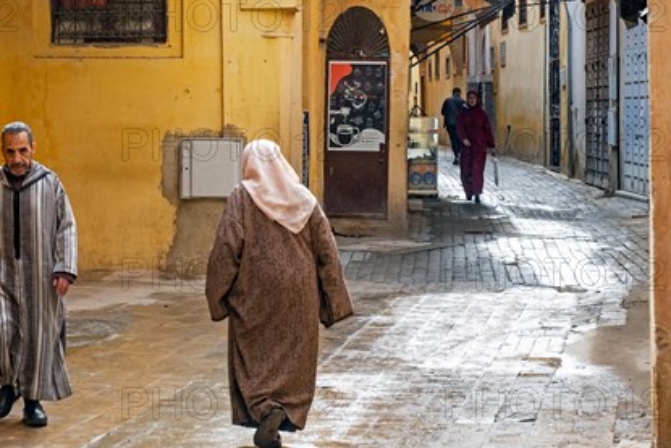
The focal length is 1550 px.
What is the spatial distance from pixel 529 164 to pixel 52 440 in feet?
95.5

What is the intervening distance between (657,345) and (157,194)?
25.3ft

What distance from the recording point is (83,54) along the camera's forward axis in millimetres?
13734

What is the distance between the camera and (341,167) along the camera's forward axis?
19020 mm

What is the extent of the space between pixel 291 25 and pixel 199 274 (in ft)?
7.84

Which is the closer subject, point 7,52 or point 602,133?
point 7,52

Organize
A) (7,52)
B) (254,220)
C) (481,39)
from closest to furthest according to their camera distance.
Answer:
(254,220)
(7,52)
(481,39)

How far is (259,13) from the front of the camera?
13735 mm

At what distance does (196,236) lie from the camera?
13.9 metres

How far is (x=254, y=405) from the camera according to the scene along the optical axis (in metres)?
7.39

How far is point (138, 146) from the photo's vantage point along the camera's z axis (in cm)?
1379

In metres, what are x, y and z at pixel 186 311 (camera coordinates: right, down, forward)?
(-1.18, 0.69, 12.29)

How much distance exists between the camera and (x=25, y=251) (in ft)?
26.5

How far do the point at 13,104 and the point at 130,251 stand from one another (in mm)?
1678

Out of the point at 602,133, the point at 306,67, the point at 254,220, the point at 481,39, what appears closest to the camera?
the point at 254,220

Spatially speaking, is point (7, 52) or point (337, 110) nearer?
point (7, 52)

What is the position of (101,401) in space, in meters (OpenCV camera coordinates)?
(-1.30, 0.99, 8.61)

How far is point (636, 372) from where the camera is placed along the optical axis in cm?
949

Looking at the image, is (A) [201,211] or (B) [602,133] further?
(B) [602,133]

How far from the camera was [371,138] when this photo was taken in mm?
19009

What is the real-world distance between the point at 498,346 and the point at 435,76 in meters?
41.0

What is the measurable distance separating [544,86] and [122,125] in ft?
66.8

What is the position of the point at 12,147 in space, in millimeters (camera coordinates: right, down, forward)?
(-1685, -396, 8032)
